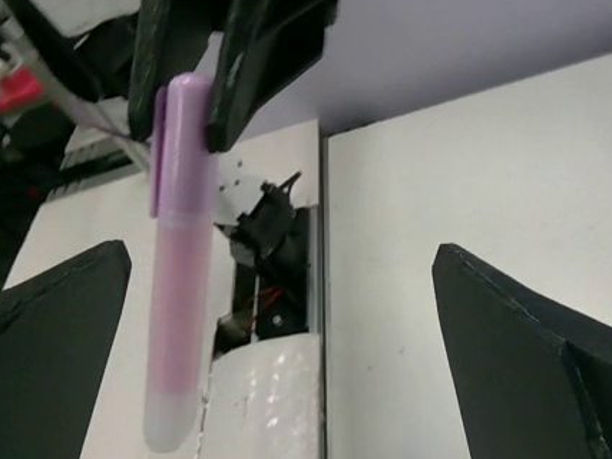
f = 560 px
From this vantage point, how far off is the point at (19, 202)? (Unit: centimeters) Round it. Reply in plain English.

Measured from the camera, the point at (19, 202) is 265 cm away.

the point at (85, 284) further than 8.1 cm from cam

yes

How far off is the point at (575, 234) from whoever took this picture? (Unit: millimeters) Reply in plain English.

The distance between the lens and the point at (575, 234) is 634 mm.

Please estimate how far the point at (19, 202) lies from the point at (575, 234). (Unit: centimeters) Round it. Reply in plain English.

The real-world distance between the point at (19, 202) and the point at (575, 234) is approximately 262 cm.

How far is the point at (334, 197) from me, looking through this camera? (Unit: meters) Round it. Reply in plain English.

In this image, the depth of the point at (334, 197) is roughly 0.82 m.

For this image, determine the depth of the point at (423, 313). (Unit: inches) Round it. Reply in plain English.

The distance between the lens and the point at (423, 313) is 26 in.

